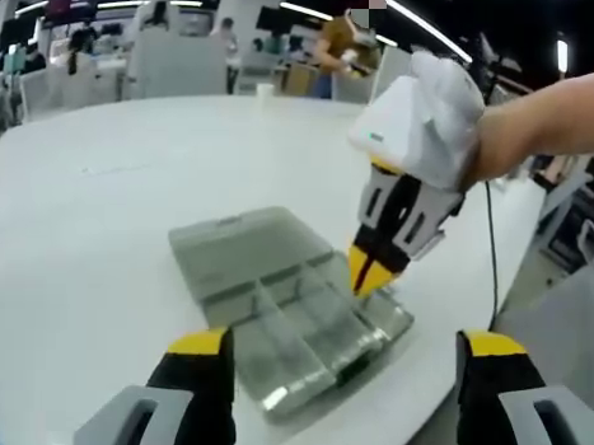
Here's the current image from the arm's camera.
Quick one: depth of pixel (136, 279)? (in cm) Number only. 26.6
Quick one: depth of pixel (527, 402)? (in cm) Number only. 4.2
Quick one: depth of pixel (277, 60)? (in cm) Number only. 257.7
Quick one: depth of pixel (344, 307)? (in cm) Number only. 23.6
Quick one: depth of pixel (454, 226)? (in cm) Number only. 48.5
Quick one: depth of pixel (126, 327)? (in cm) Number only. 21.6
